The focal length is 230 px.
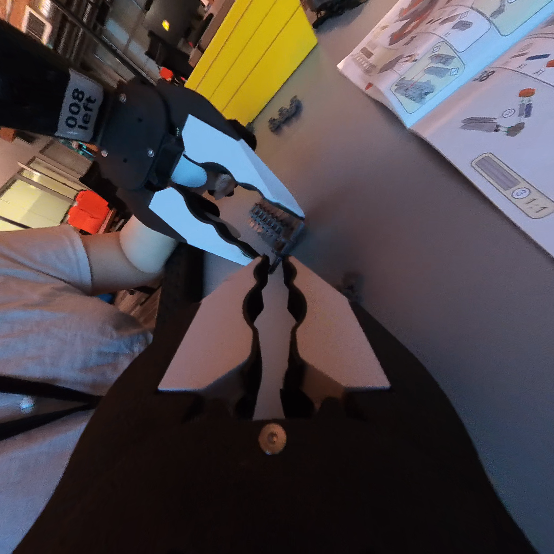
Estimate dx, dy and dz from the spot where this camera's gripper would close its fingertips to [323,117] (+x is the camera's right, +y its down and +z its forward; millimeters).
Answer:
(55, -171, 115)

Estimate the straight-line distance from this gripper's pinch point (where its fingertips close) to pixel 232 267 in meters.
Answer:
0.139

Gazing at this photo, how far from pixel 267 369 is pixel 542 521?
0.144 meters

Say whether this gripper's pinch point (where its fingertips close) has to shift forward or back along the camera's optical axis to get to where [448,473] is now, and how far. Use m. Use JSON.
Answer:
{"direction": "back", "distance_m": 0.105}

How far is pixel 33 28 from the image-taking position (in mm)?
3987

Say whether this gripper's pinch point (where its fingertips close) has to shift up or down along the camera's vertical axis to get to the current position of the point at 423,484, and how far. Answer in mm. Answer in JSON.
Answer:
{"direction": "down", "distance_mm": 52}

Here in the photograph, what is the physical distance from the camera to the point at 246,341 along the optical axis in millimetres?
78

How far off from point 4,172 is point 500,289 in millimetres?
7251

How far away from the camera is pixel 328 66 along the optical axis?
0.306 meters

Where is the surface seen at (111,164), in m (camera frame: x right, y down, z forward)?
(-0.124, -0.084, 0.174)

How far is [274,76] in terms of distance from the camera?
1.250ft

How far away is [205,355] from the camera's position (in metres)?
0.073

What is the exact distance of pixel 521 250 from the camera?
0.107 m

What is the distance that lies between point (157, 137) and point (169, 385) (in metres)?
0.166

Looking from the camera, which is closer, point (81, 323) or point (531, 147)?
point (531, 147)

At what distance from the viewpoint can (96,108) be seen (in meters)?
0.159

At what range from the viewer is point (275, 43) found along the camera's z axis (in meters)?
0.348

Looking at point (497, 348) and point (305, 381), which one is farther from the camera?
point (497, 348)

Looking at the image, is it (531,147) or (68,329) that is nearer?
(531,147)

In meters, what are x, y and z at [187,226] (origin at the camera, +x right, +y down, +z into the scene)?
(-0.065, -0.037, 0.169)

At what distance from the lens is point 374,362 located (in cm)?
7.1

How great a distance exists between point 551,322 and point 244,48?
46.6 cm

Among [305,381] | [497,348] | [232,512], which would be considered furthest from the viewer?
[497,348]

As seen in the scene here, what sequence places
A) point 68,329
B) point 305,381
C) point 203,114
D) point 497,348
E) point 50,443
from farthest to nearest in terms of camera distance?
point 68,329, point 50,443, point 203,114, point 497,348, point 305,381

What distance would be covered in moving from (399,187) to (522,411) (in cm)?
13.7

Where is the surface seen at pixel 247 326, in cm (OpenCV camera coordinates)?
(-1.1, 1.8, 8.4)

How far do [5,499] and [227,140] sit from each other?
13.70 inches
